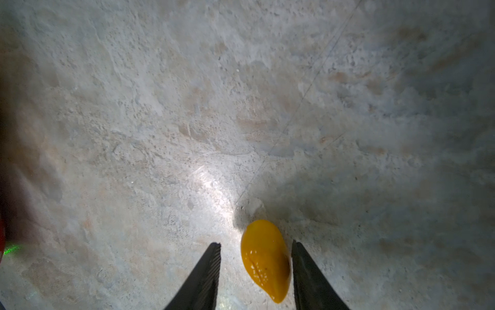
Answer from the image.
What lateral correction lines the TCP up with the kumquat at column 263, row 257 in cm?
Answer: 0.6 cm right
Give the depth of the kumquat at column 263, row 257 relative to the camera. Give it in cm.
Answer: About 9.0 cm
